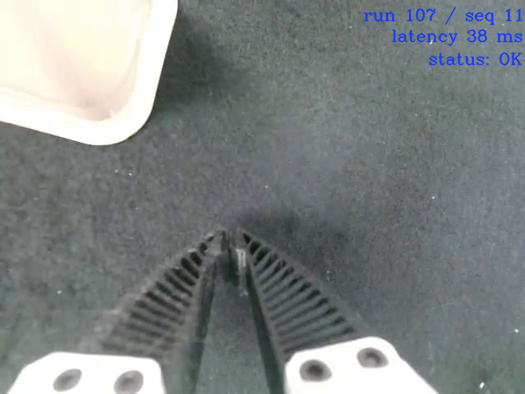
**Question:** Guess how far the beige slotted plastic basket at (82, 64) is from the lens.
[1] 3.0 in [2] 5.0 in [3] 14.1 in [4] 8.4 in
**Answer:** 2

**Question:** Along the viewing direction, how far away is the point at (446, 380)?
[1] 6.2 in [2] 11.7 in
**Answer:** 1

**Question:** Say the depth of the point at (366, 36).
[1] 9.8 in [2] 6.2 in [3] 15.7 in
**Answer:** 2

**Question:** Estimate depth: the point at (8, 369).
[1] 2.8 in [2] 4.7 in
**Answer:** 2

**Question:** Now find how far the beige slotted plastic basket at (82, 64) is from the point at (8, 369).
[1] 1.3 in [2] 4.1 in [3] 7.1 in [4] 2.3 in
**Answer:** 2

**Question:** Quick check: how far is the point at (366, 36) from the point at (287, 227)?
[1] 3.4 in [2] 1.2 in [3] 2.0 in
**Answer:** 1

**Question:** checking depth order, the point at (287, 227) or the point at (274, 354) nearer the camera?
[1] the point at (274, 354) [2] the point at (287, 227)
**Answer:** 1

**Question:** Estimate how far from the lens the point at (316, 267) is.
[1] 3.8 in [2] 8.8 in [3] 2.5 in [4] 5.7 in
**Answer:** 4

